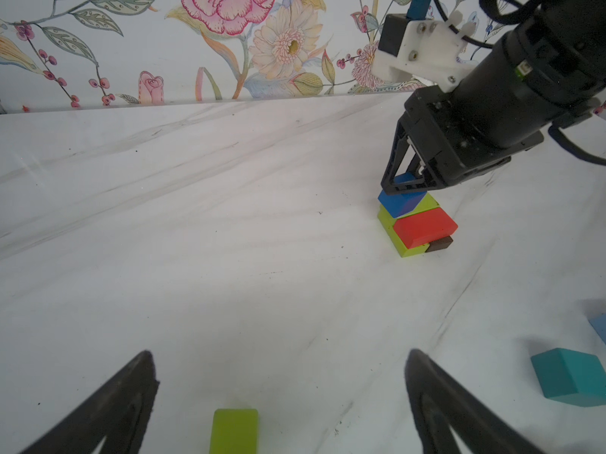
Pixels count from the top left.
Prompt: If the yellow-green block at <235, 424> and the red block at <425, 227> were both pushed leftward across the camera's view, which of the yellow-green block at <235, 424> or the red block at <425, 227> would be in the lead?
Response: the yellow-green block

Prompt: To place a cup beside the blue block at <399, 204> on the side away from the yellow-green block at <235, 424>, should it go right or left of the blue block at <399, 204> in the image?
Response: right

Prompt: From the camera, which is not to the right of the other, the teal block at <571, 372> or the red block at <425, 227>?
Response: the red block

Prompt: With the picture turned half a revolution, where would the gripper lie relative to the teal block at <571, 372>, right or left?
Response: right

